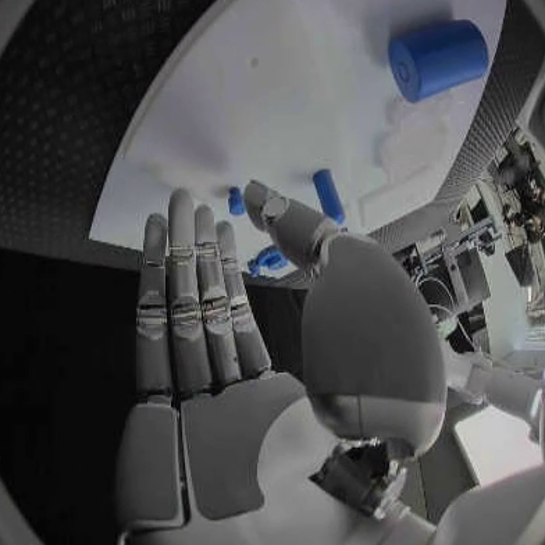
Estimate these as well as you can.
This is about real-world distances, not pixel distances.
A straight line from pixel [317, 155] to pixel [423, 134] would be 11.7 cm long.
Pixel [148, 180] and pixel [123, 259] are 15.1 cm apart.
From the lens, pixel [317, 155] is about 14.2 cm away.
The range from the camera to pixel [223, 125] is 9.9 cm.
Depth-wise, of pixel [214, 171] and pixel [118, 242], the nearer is pixel [214, 171].
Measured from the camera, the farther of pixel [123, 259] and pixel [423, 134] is pixel [123, 259].
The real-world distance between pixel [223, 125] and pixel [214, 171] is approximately 3.5 cm.
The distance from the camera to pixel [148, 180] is 11.3 cm.
